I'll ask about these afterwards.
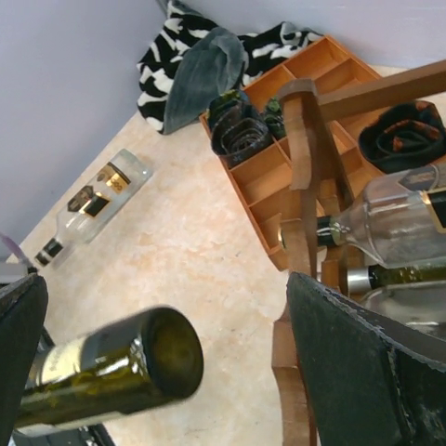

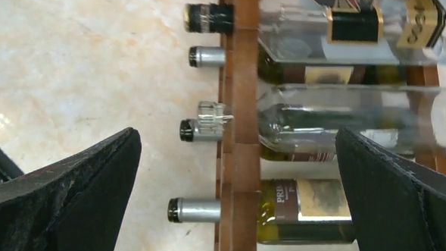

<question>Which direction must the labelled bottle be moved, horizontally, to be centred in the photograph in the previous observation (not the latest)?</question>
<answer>Right</answer>
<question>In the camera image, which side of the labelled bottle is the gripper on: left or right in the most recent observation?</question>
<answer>Left</answer>
